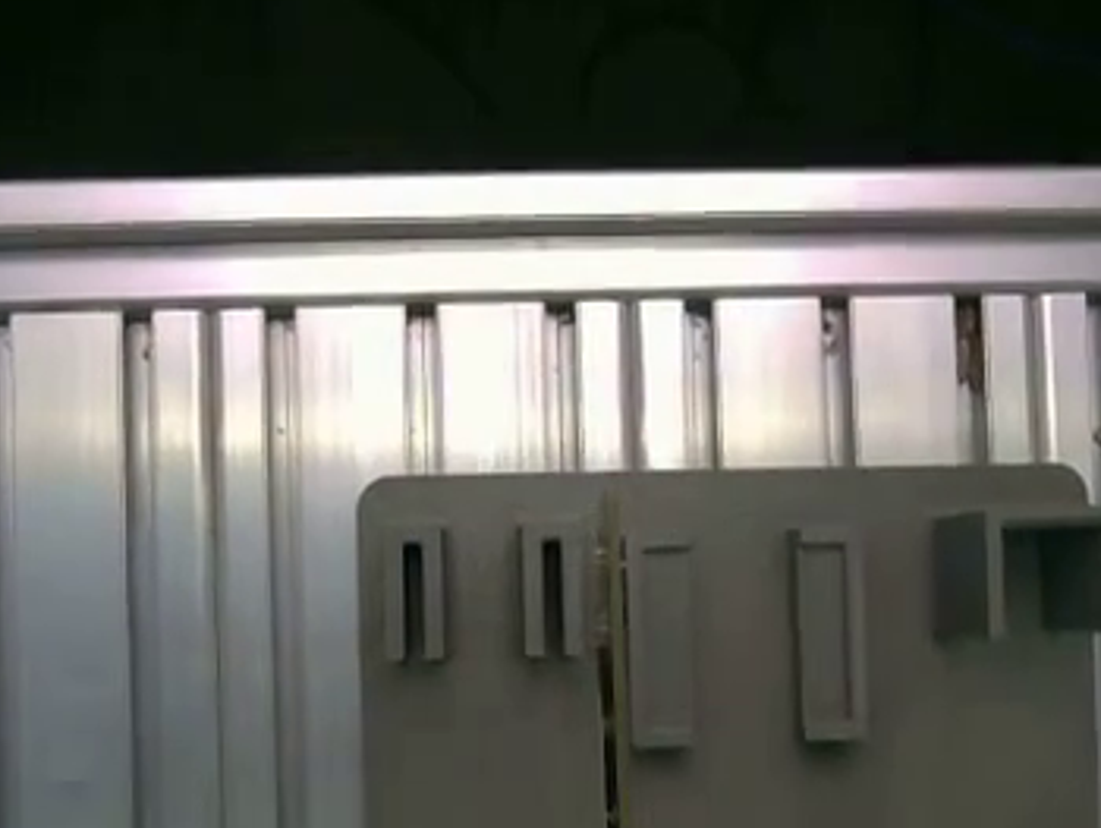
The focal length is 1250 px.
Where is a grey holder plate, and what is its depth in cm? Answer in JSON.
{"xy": [743, 628], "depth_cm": 34.7}
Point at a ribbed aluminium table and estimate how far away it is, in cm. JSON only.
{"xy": [20, 716], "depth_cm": 34.5}
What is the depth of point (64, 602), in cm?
34.7
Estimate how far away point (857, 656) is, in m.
0.338
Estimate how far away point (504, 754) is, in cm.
34.3
